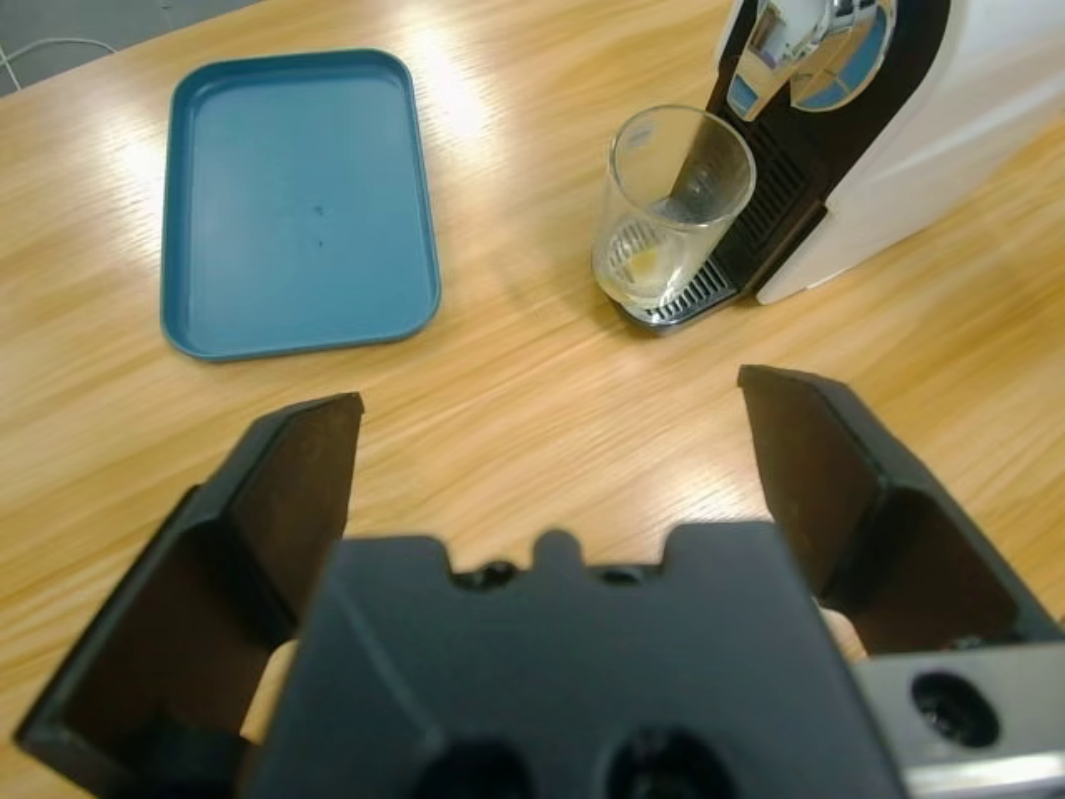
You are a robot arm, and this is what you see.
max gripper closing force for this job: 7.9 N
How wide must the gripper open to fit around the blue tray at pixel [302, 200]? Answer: 17.0 cm
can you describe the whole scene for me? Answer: an open dark gripper reaches over a light wood-grain table. a flat blue tray lies on the left, and on the right a clear glass stands on the grate of a white and black machine with a shiny chrome part. a bit of grey floor shows in the top left corner.
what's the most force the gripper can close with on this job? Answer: the max closing force is 7.9 N.
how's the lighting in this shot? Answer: bright, with some glare on the table
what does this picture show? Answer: a gripper is held over a wooden table with a tray, a clear glass and a black and white machine on it.
